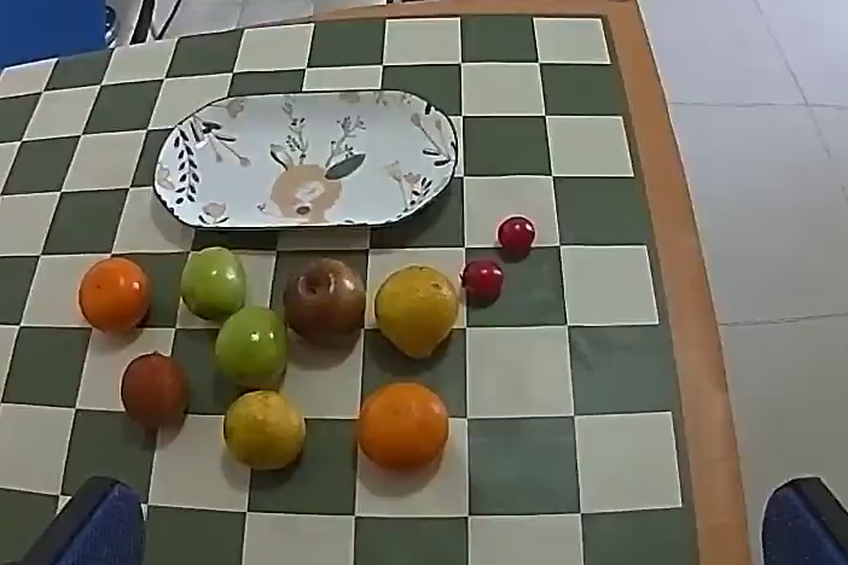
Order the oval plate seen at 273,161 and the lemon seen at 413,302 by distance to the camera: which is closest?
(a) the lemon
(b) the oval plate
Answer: a
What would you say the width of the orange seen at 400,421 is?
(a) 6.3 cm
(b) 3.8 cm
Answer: a
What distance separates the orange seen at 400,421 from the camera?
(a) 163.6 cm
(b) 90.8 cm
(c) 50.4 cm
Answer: c
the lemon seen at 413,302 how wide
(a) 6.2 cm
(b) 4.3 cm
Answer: a
